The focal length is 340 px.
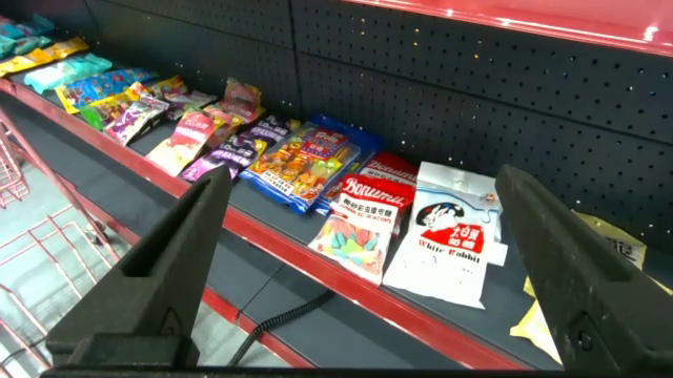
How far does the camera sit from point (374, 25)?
580 millimetres

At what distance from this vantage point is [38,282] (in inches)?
44.36

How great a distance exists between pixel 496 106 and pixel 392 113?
18.9 cm

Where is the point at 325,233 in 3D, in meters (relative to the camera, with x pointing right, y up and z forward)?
(-0.019, -0.069, 0.564)

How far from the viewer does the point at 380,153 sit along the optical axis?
28.17 inches

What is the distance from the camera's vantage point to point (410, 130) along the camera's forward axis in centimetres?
67.3

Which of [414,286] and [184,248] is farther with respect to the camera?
[414,286]

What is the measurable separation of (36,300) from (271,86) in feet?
3.35

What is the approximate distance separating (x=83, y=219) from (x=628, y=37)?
1497mm

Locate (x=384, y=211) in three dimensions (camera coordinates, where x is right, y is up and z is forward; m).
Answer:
(0.075, -0.032, 0.549)

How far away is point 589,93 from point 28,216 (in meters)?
1.74

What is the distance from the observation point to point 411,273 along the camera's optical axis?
1.653 feet

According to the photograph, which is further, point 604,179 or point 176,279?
point 604,179

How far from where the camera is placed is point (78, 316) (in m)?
0.07

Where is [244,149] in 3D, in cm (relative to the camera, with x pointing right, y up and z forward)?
(-19.2, 8.6, 72.1)

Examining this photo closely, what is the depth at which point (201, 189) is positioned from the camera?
10.9cm

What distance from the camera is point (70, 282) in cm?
110.0

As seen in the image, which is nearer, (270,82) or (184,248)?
(184,248)

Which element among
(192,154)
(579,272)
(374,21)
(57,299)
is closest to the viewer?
(579,272)

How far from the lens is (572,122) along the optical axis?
0.51 m

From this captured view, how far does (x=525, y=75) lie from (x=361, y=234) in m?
0.34

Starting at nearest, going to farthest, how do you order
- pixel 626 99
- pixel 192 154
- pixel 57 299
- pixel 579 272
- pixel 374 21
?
pixel 579 272, pixel 626 99, pixel 374 21, pixel 192 154, pixel 57 299

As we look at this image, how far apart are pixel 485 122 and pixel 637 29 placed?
423 millimetres
